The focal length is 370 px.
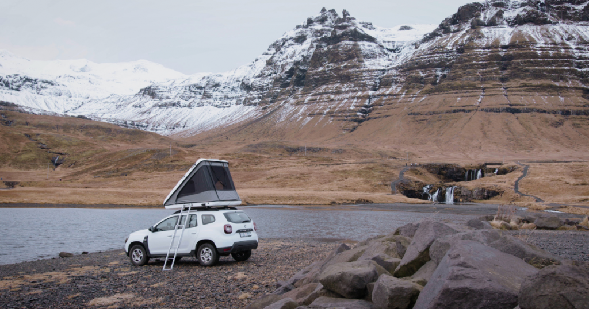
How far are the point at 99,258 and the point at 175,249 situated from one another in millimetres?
5110

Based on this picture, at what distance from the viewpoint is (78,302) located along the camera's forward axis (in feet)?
32.5

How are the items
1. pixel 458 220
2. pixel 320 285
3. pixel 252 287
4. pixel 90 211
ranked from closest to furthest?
1. pixel 320 285
2. pixel 252 287
3. pixel 458 220
4. pixel 90 211

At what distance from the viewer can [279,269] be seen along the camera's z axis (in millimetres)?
14023

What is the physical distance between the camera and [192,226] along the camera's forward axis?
14859 mm

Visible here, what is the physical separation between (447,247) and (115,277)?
11.0 m

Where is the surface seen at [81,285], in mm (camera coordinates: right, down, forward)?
(-6771, 4158, 11836)

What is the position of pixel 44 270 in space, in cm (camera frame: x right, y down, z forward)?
(-959, 447, 1430)

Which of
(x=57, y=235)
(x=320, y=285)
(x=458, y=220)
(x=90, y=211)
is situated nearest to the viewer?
(x=320, y=285)

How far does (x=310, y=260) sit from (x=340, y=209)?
130ft

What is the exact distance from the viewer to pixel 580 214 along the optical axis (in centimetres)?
4331

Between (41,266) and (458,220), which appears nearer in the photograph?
(41,266)

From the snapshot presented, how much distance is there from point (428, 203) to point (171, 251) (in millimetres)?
62177

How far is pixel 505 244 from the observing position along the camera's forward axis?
7832mm

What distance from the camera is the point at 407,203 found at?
218 feet

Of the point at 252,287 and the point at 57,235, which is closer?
the point at 252,287

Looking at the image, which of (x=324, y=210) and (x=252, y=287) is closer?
(x=252, y=287)

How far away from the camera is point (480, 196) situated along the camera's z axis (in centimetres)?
7181

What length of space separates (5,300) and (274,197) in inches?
2233

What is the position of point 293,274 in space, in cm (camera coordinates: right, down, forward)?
(-3, 421, 1308)

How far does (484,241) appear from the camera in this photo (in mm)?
8258

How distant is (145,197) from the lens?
6556 cm

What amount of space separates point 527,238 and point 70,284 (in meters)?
15.5
